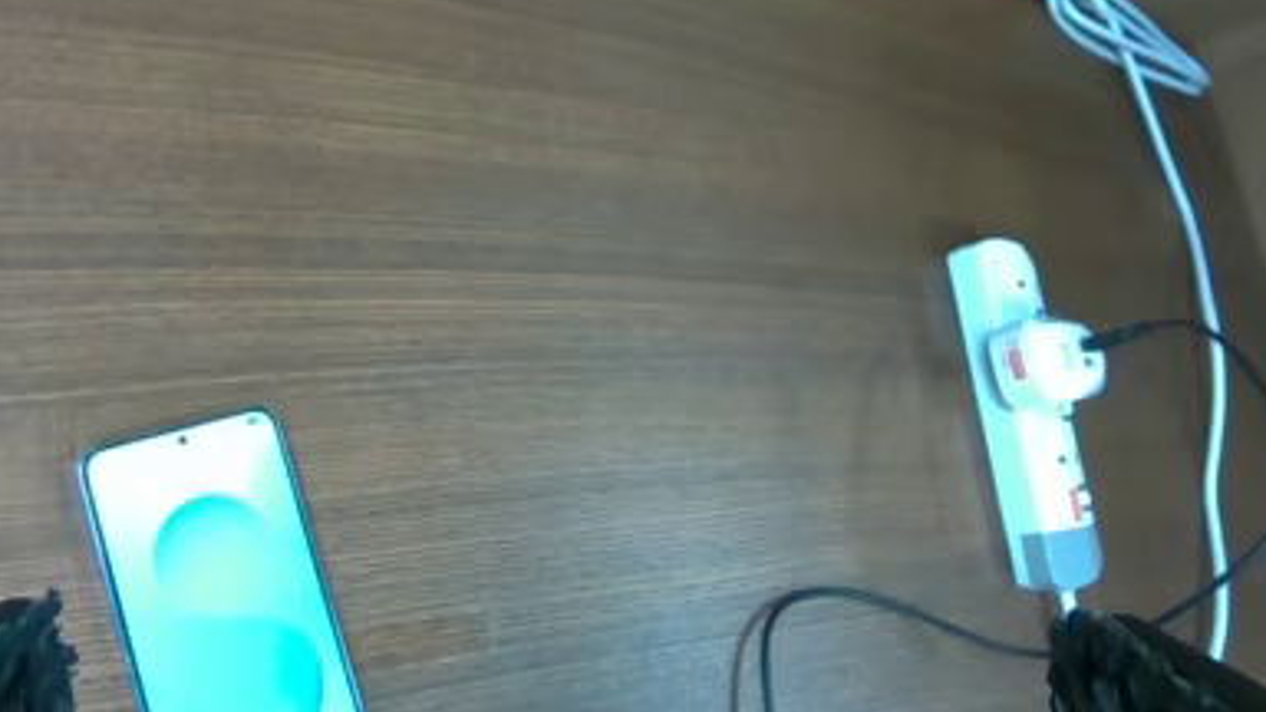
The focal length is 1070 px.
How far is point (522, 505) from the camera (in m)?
0.451
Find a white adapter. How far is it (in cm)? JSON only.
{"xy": [1036, 374], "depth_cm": 58.9}
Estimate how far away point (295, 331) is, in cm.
42.0
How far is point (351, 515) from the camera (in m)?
0.410
